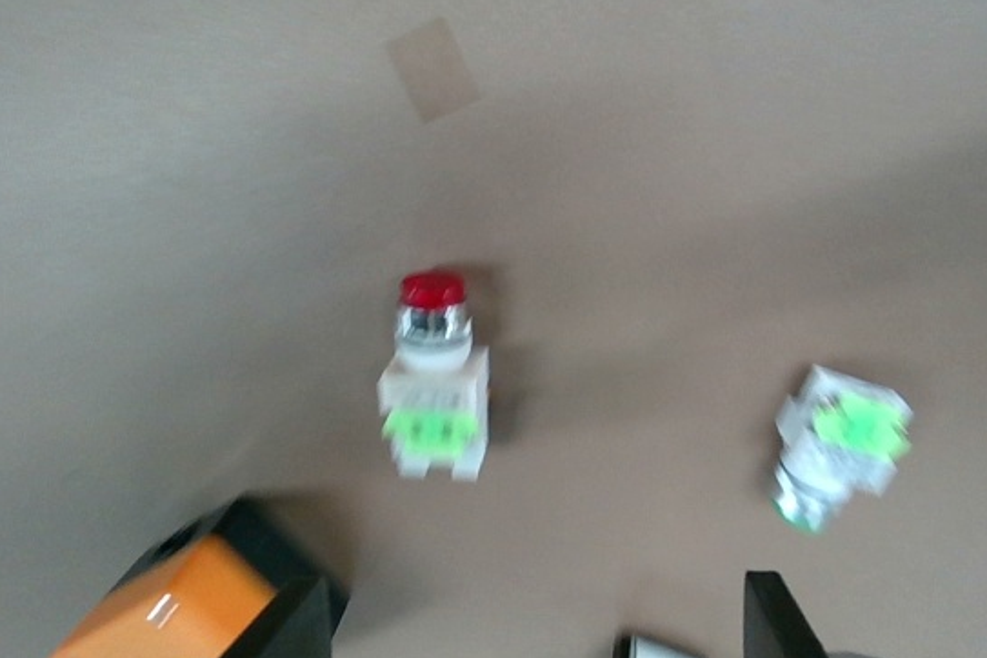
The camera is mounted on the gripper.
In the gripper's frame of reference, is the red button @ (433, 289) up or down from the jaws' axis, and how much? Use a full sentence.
Measured in the wrist cam image, the red button @ (433, 289)'s vertical distance from the end effector's aim line is 6.6 cm up.

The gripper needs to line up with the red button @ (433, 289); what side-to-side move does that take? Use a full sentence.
The lateral move that lines the hand up with the red button @ (433, 289) is 4.5 cm to the left.

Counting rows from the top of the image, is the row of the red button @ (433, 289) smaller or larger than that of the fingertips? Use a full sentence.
The row number is smaller for the red button @ (433, 289).

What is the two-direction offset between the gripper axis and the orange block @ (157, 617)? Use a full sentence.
The planar move that aligns the end effector with the orange block @ (157, 617) is 15.1 cm to the left and 5.6 cm down.

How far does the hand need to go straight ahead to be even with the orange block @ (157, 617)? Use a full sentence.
The approach-axis offset between the TCP and the orange block @ (157, 617) is 9.3 cm.

